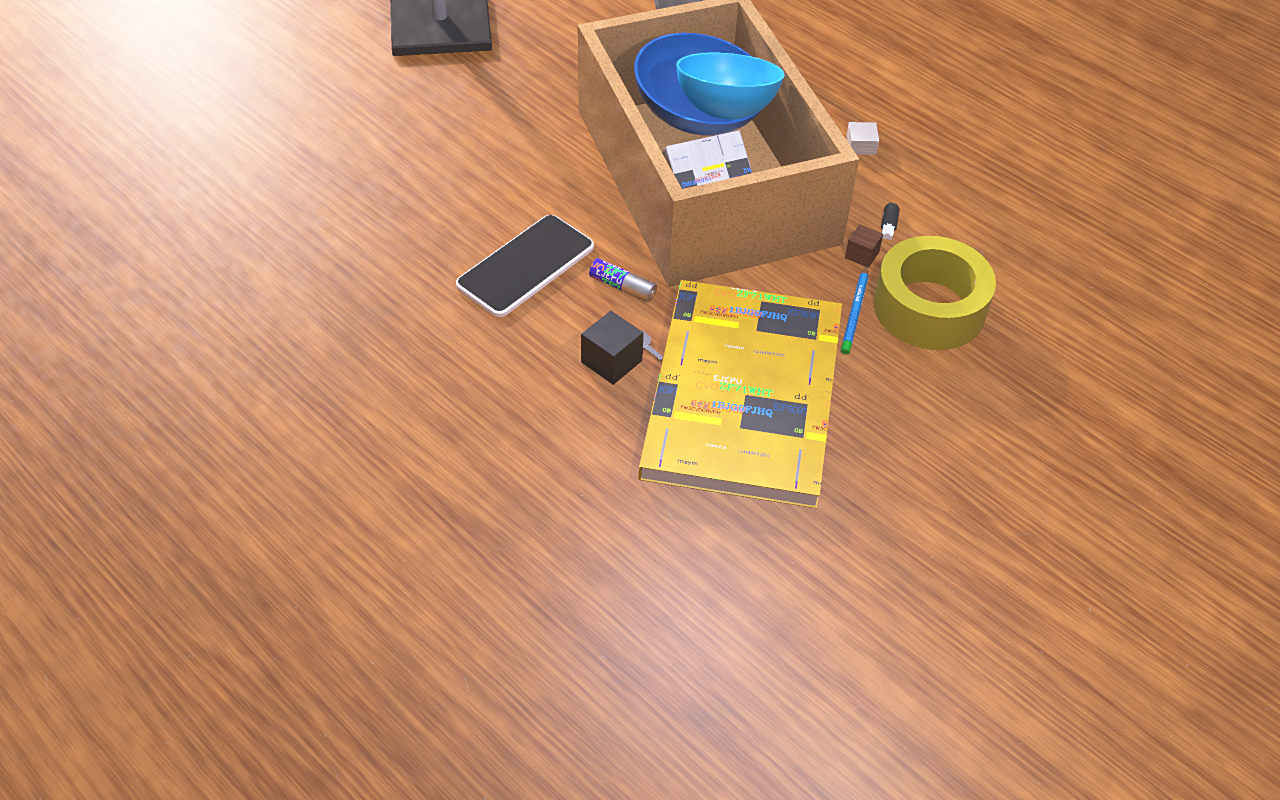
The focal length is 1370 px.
The book at pixel x=744, y=394 and the block at pixel x=863, y=245 are 0.24 m apart.
Going straight from the battery at pixel x=623, y=280 to the cube at pixel x=612, y=347 covers 0.12 m.
Measured point to point, the spot at x=494, y=132 and the spot at x=752, y=238 are 0.36 m apart.
